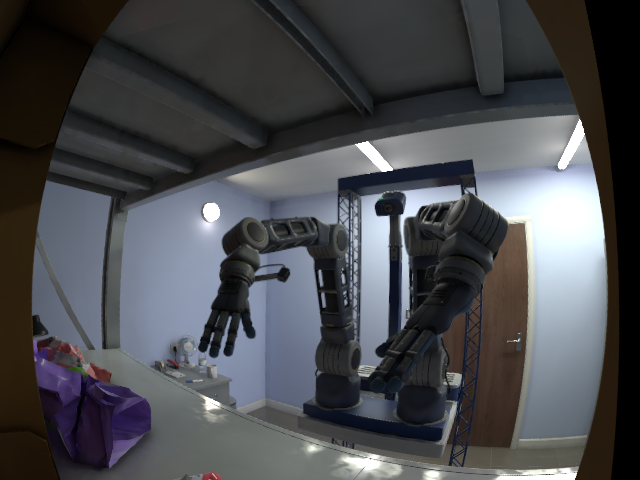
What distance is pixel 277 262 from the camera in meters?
3.359

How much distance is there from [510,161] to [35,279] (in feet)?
11.937

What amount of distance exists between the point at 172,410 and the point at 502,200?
263.1 centimetres

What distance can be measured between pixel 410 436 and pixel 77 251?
7.316 ft

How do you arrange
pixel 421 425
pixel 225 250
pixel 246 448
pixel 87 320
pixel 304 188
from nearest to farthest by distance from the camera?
pixel 246 448, pixel 225 250, pixel 421 425, pixel 87 320, pixel 304 188

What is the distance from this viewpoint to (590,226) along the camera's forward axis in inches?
69.17

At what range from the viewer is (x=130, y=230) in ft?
6.629

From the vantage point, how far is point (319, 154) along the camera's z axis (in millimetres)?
2222

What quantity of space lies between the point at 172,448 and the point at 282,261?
3019mm

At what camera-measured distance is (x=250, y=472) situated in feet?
0.950

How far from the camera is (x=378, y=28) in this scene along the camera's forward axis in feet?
0.844

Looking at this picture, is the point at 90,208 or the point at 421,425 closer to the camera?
the point at 421,425

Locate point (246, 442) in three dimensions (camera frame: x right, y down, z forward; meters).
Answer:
(-0.111, 0.305, 0.368)

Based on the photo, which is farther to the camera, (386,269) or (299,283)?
(299,283)

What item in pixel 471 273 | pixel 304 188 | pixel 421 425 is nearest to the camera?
pixel 471 273

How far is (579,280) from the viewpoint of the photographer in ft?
5.793

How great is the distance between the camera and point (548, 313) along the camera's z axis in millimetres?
1877

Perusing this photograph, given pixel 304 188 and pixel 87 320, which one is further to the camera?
pixel 304 188

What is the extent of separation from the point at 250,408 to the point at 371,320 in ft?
5.682

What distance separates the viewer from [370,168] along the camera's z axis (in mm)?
2464

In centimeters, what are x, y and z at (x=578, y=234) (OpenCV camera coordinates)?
(213.4, -4.5, 181.4)

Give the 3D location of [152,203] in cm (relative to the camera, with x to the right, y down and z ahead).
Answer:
(-139.5, -30.4, 220.5)

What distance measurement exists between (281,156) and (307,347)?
2.819 metres
